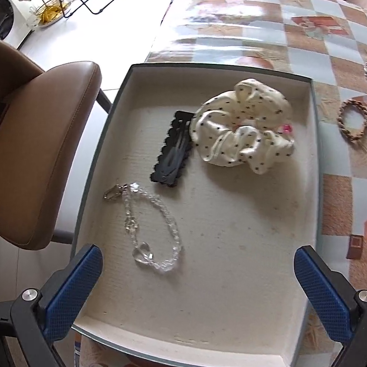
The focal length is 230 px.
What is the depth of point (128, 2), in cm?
129.6
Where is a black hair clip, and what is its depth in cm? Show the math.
Pixel: (174, 153)
Edge pixels: (163, 143), (189, 153)
Size in pixels = sqrt((189 - 163)**2 + (153 - 143)**2) = 28 px
Physical size ~ 2.9 cm
Distance from the camera = focal length * physical size / size in pixels = 230 * 2.9 / 28 = 23.8 cm
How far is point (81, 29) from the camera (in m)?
1.26
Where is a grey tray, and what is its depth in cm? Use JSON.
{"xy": [314, 134], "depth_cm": 20.1}
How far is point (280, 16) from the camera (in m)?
0.29
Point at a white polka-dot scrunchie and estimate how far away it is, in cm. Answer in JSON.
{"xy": [241, 127], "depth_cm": 20.1}
